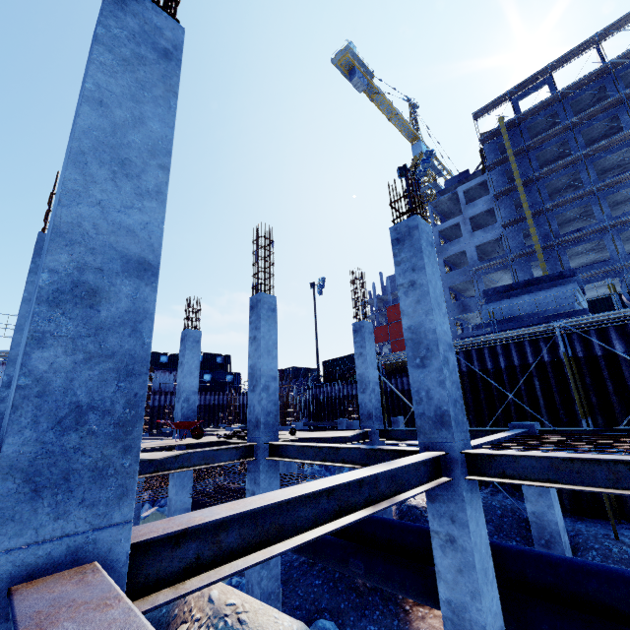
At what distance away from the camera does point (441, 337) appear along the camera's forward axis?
535 cm

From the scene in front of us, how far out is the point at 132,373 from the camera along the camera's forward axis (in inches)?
76.0

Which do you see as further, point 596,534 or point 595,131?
point 595,131

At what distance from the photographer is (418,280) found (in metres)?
5.66

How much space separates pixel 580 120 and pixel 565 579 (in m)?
42.6

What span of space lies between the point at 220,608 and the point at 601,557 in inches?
395

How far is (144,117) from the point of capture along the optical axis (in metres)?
2.42

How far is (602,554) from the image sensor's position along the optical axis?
8.22 m

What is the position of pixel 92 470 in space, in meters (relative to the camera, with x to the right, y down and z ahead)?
(-1.19, 0.83, 1.68)

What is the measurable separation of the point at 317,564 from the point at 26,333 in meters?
11.5

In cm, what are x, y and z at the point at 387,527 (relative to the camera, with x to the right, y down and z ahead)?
(179, 526, 780)

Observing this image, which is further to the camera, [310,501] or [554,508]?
[554,508]

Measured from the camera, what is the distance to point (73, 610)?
1.19m

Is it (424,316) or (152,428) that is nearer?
(424,316)

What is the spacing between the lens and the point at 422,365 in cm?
532

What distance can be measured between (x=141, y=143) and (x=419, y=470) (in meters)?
4.86

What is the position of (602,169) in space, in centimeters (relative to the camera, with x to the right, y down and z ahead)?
(3022, -1524, 3306)

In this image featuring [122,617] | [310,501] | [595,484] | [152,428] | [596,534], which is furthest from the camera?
[152,428]

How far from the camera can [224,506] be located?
8.16ft

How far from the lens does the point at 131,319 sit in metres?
2.00

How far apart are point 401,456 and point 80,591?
16.9 ft

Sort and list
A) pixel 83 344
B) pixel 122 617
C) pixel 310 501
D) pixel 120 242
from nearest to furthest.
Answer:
pixel 122 617
pixel 83 344
pixel 120 242
pixel 310 501

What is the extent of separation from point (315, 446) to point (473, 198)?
151ft
